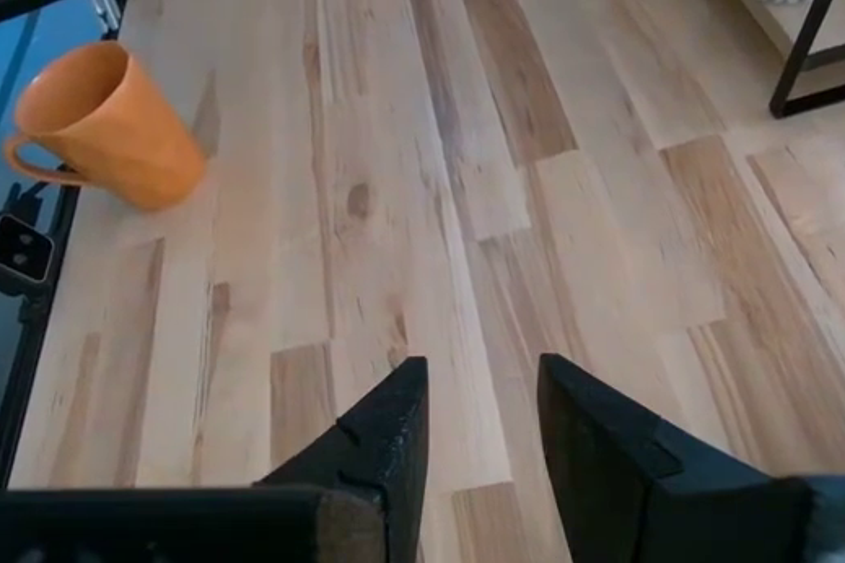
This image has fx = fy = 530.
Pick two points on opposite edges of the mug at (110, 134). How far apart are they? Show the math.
True span ≈ 9.3 cm
Opposite edges: (97, 184), (133, 57)
Apparent span = √((133 − 97)² + (184 − 57)²) = 132 px
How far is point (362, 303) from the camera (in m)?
0.332
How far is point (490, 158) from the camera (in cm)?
36.1
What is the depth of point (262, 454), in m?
0.301
